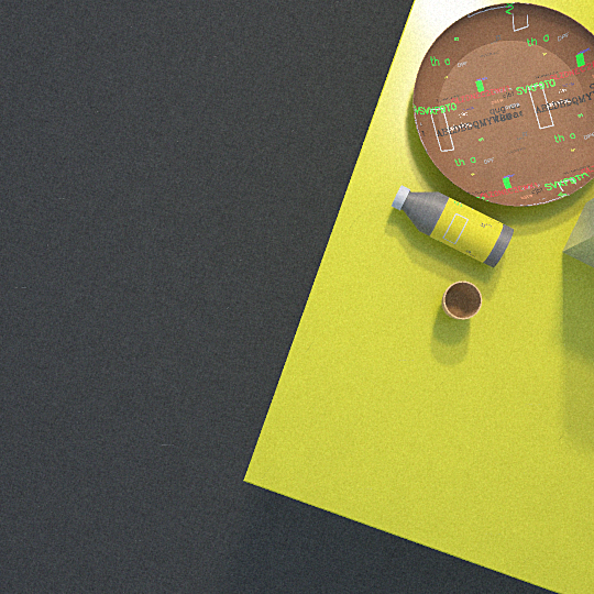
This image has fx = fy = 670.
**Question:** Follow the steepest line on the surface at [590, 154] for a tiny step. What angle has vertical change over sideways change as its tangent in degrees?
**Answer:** 32 degrees

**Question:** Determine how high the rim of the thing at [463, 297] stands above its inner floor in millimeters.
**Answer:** 49mm

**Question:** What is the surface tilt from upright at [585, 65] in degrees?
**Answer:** 59 degrees

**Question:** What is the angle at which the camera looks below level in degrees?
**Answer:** 83 degrees

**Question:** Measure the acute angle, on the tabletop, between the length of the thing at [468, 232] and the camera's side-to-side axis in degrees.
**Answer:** 27 degrees

